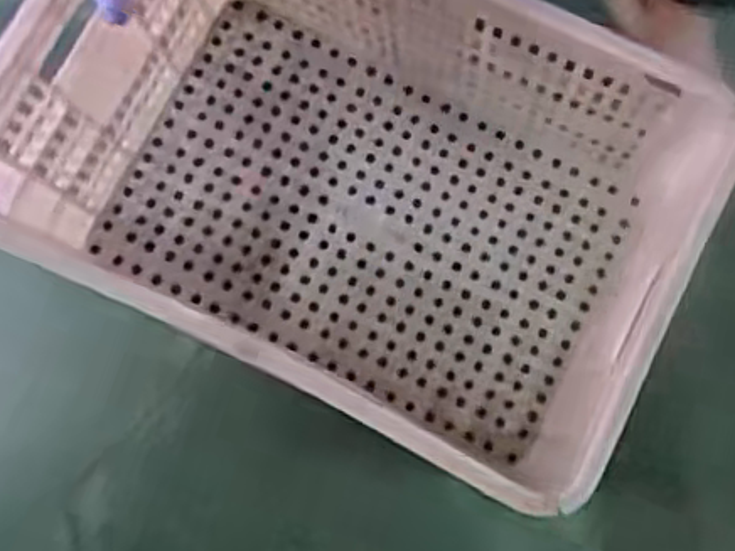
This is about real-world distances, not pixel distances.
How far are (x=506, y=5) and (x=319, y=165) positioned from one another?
34.3cm

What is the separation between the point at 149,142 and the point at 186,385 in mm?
260

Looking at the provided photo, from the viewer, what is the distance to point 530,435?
0.998m

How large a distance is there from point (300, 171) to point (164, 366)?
0.258 metres

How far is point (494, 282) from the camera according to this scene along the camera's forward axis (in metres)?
1.033

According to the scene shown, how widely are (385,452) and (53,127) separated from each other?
505 millimetres

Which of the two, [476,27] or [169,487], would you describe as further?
[169,487]

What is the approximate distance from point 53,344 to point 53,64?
0.367 meters

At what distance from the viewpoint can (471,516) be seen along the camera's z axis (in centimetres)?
111.2

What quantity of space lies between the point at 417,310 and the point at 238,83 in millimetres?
311

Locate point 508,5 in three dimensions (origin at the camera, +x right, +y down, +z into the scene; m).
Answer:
(0.111, -0.213, 0.773)

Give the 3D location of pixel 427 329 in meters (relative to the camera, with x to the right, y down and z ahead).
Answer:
(0.062, 0.055, 1.025)

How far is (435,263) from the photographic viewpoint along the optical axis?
1038mm

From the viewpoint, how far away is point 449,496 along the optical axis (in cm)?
112.7

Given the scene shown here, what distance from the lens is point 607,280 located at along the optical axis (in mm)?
1022

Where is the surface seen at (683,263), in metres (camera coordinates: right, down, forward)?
(0.238, -0.009, 0.729)

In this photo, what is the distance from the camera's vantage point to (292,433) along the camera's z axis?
3.732 ft

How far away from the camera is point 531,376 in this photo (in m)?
1.009

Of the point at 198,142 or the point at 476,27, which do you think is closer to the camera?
the point at 476,27

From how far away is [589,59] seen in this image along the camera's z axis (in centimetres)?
79.1

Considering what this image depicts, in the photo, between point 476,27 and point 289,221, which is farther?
point 289,221
